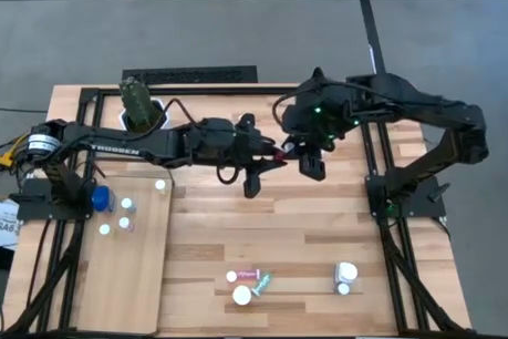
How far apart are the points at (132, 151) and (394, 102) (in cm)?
47.4
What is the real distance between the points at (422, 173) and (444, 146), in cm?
10.0
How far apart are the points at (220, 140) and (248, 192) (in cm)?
13.4
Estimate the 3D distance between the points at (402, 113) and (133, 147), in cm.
48.2
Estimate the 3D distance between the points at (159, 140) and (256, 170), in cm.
20.7
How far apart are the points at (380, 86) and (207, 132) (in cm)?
30.3
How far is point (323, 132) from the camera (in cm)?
65.5
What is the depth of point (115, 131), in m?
0.69
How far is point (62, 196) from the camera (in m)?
0.90
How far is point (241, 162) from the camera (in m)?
0.74
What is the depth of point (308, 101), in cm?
58.7
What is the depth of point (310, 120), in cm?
65.7
